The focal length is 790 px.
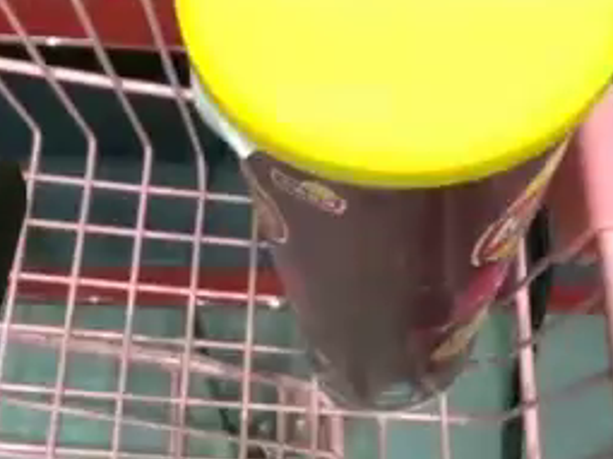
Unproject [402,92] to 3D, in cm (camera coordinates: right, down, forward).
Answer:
(1.5, -2.0, 11.8)

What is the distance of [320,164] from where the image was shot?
118mm

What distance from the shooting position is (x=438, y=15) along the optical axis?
121 mm

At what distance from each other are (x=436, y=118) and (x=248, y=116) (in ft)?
0.09

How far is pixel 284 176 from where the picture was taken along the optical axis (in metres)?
0.13

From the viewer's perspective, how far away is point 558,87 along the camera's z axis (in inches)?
4.58

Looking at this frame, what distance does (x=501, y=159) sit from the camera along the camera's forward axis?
0.12 meters

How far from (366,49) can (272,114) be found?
1.8cm

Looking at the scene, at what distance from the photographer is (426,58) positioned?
11.9 cm

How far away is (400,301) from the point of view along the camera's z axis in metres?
0.16

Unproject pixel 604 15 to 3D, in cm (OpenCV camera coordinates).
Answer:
(4.5, -3.2, 11.9)

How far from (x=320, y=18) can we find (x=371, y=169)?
0.085 ft

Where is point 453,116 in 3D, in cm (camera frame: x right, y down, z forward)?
(2.2, -1.7, 11.6)

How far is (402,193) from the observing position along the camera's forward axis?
12.0 centimetres

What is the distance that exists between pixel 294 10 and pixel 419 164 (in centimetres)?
3.2

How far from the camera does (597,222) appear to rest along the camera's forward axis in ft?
0.71
